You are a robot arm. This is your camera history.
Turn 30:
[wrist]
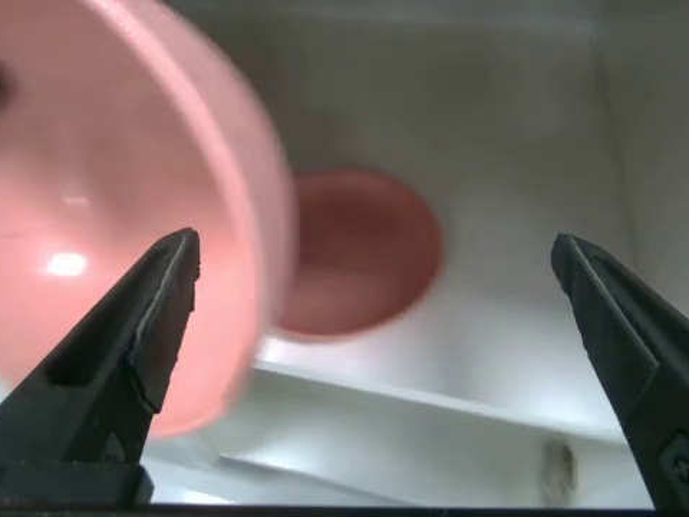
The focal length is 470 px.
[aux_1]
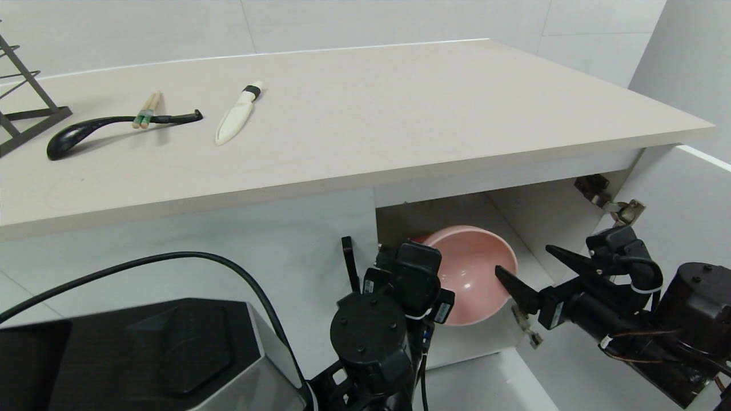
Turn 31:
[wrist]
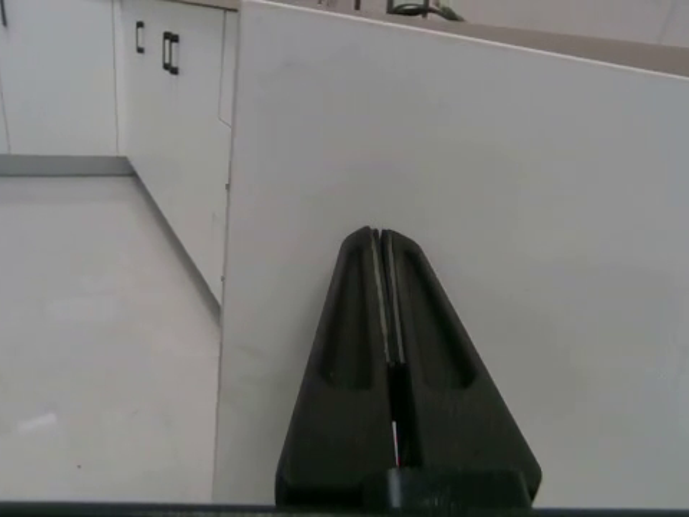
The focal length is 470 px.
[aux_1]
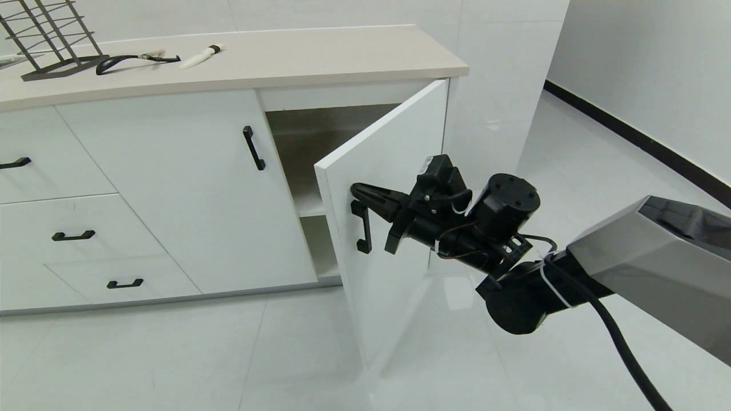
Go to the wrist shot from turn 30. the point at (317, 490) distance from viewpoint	54.9 centimeters.
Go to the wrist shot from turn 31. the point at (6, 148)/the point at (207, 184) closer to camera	The point at (207, 184).
